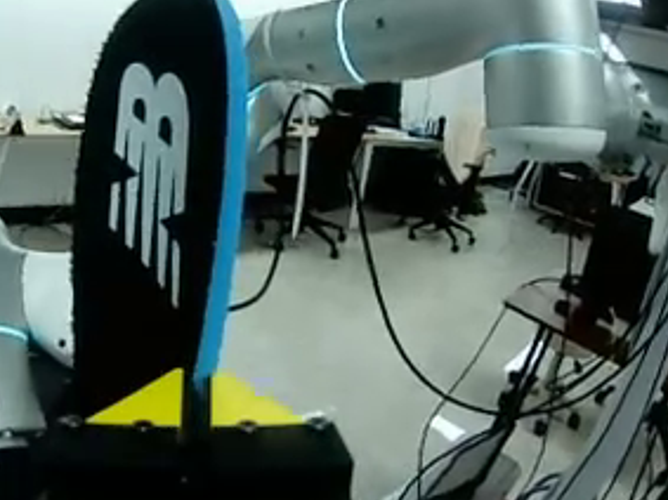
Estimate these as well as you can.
Does the gap between the lens and the surface at x=385, y=237 exceed 400 inches?
no
What depth does the camera see the surface at x=522, y=123 at, in inches? Use a full sentence.
The image puts the surface at x=522, y=123 at a depth of 15.8 inches.
From where this photo was taken, how far away is the surface at x=24, y=213, in inches? Use a full sentence.
The range from the camera to the surface at x=24, y=213 is 106.1 inches.
So how far is the surface at x=475, y=53 from the surface at x=508, y=428, in inches? Use a full sentence.
The vector from the surface at x=475, y=53 to the surface at x=508, y=428 has a length of 38.5 inches.
Estimate, in the real 3D scene, the distance from the surface at x=338, y=378 to the surface at x=385, y=237. [inches] Use a full sentence.
The Euclidean distance from the surface at x=338, y=378 to the surface at x=385, y=237 measures 83.0 inches.
Which is farther away in this picture, the surface at x=310, y=48 or the surface at x=475, y=53? Use a full sentence.
Between the surface at x=475, y=53 and the surface at x=310, y=48, the one that lies farther from the camera is the surface at x=310, y=48.
